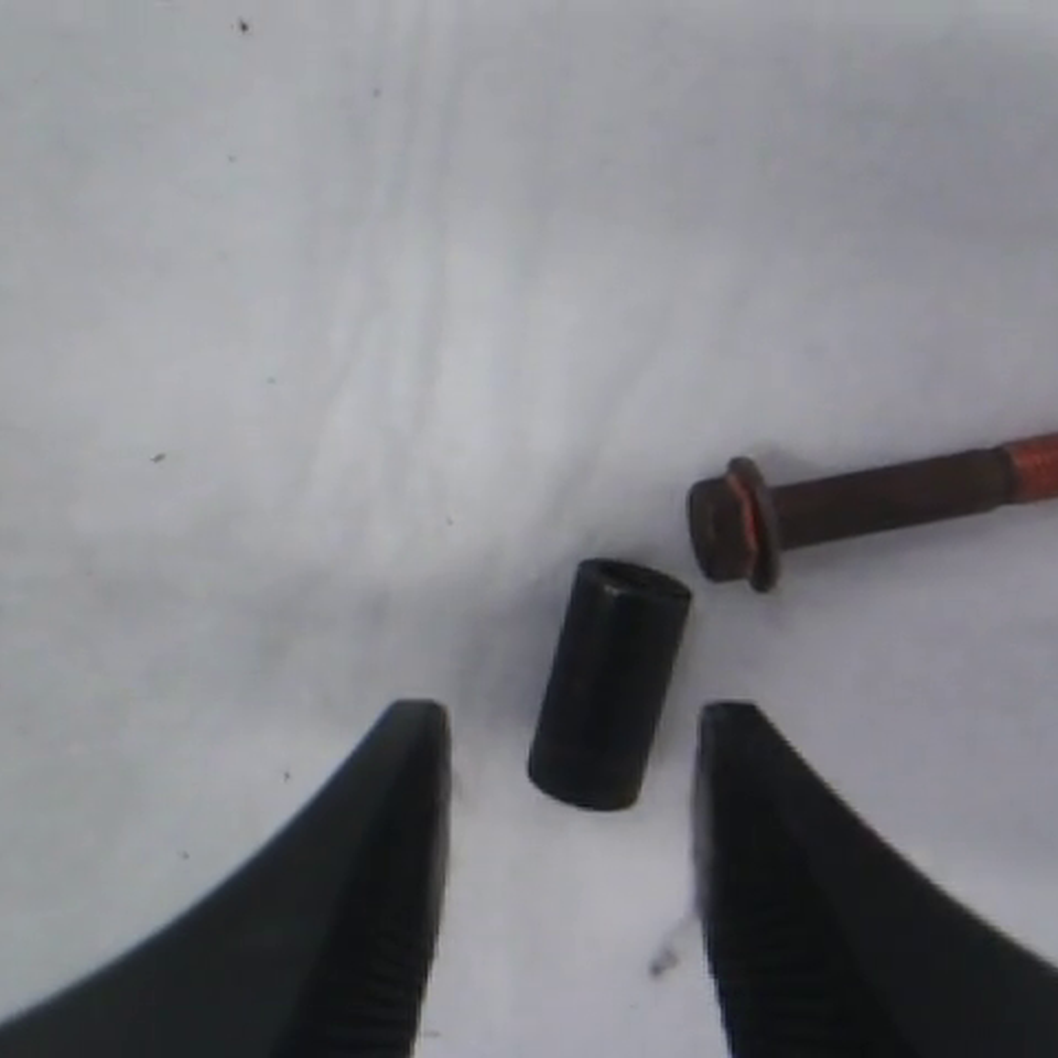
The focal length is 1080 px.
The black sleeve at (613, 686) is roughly 1.8 cm across.
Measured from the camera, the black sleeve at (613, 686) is 16.1 cm away.
